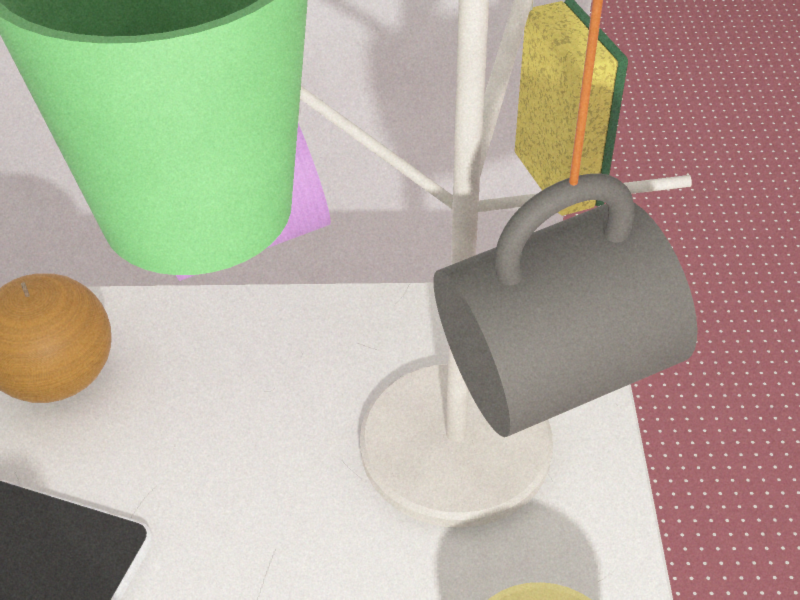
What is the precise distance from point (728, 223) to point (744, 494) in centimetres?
51.9

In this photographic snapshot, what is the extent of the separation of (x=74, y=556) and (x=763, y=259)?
1301 millimetres

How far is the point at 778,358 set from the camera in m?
1.498

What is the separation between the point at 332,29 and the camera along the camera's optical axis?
88.7 cm

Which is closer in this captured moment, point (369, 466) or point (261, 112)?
point (261, 112)

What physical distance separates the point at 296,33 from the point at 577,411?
43.8cm

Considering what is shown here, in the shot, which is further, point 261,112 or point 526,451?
point 526,451

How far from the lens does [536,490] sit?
617 millimetres

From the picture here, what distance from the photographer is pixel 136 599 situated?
1.902 ft

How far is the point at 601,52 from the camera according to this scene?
1.950 feet

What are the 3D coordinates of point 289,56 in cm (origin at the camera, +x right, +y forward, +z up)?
(-2.9, 27.5, 6.3)

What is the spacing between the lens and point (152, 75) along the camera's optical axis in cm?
25.0

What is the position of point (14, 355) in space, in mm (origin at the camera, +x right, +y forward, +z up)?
(-227, 624, -33)

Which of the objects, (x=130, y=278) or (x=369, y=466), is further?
(x=130, y=278)

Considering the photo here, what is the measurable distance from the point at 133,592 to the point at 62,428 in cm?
13.0

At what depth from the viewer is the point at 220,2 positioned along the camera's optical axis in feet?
1.043

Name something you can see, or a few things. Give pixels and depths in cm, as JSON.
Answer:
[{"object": "mug", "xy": [566, 306], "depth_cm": 40.3}]

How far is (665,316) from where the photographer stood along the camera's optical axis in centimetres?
41.1
